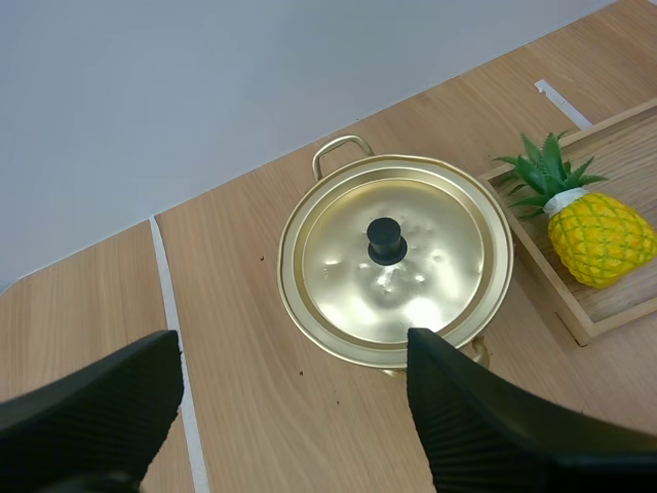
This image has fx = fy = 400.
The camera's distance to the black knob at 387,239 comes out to 266 millimeters.
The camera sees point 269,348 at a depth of 357 millimeters.
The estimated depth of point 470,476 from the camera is 73 millimeters.
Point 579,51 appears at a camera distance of 431 millimeters.
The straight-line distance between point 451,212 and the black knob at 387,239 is 65 millimeters.
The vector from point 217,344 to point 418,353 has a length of 305 millimeters.
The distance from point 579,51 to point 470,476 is 499 millimeters.
